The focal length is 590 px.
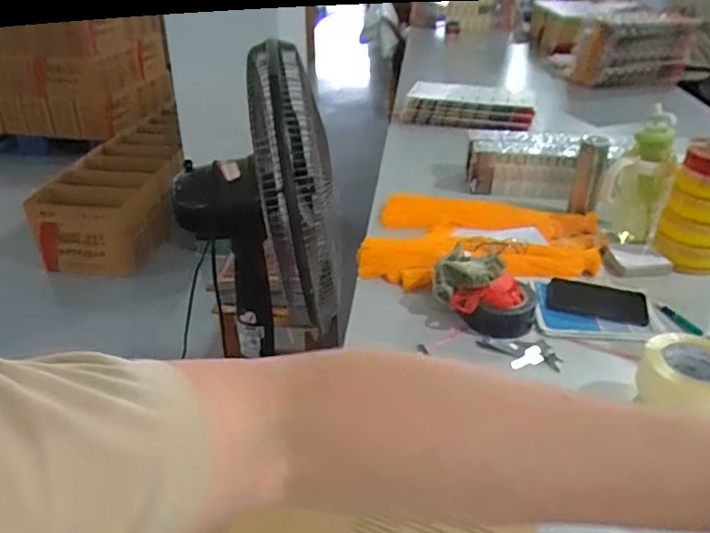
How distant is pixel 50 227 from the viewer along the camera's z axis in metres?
2.197

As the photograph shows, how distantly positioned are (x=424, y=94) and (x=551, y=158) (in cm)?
42.7

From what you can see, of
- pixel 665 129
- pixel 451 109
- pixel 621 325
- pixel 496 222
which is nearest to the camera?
pixel 621 325

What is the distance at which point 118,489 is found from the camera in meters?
0.202

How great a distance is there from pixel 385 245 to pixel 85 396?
898mm

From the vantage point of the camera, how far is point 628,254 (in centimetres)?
109.8

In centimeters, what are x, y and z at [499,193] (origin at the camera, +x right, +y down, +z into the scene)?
(32.5, -16.4, 132.3)

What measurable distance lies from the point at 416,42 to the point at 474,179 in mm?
1276

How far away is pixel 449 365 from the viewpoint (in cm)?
27.6

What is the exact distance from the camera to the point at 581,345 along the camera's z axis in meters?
0.928

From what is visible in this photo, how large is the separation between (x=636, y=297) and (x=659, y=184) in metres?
0.250

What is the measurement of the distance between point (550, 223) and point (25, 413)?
111.3 centimetres

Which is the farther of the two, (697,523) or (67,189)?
(67,189)

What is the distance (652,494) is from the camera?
25.9cm

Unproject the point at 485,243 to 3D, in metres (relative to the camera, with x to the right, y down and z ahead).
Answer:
(0.236, -0.042, 1.071)

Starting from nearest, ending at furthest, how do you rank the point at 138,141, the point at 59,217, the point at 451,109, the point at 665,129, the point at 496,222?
the point at 665,129 < the point at 496,222 < the point at 451,109 < the point at 138,141 < the point at 59,217

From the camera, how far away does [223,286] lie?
4.199 ft

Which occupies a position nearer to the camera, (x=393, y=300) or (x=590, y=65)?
(x=393, y=300)

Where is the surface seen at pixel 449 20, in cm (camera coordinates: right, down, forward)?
(37.4, -97.0, 233.2)

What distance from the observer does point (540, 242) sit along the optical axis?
1109 mm

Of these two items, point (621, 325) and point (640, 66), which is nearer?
point (621, 325)

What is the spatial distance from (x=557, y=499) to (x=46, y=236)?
237.4 cm

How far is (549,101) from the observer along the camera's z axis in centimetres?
212.8
